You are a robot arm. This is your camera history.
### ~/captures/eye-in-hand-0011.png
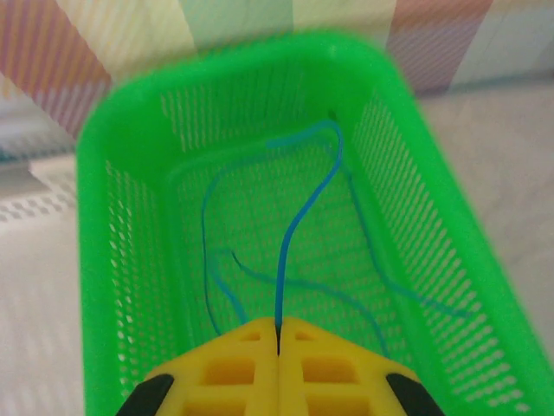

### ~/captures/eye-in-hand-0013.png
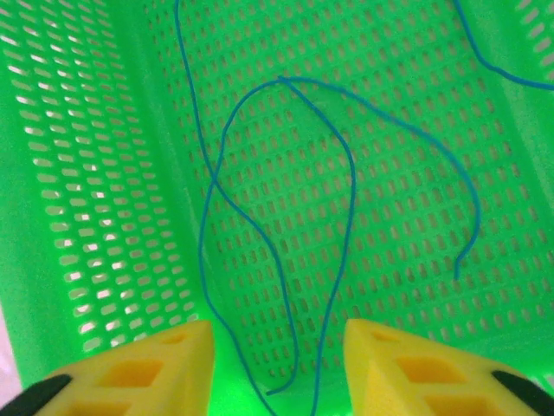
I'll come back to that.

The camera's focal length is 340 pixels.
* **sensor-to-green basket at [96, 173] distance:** 166 mm
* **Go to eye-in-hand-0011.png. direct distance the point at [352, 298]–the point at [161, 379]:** 256 mm
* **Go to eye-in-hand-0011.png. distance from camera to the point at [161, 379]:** 63 mm
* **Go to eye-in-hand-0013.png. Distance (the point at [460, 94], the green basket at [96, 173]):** 189 mm
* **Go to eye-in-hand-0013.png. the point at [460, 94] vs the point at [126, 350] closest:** the point at [126, 350]
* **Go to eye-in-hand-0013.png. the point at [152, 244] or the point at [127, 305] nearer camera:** the point at [127, 305]
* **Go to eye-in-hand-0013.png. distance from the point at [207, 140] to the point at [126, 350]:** 152 mm
